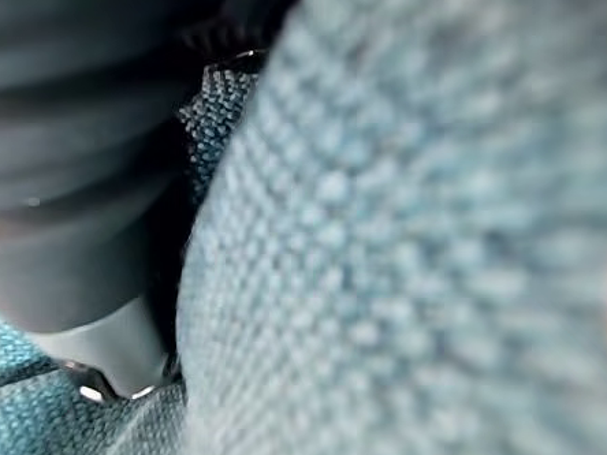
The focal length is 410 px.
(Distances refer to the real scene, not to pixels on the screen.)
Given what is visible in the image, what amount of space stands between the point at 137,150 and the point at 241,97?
0.022 m

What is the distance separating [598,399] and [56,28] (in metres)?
0.048

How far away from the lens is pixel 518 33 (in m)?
0.030

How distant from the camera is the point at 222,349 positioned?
0.053 metres

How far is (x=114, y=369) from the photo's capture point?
0.066 meters

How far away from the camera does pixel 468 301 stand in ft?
0.112

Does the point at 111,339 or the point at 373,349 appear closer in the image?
the point at 373,349

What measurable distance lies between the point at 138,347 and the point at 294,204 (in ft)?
0.138

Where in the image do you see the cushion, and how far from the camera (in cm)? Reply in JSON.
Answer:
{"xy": [447, 204], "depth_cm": 3.4}

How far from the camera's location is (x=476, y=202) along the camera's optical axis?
3.3 centimetres

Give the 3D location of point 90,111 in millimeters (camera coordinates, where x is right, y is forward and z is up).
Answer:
(-21, 39, 12)

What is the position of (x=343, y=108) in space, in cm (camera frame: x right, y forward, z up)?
(0.4, 3.9, 1.1)

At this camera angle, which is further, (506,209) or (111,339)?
(111,339)

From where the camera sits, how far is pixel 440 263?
0.035m

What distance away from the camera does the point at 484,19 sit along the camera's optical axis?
0.031 m

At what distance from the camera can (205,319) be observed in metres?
0.055
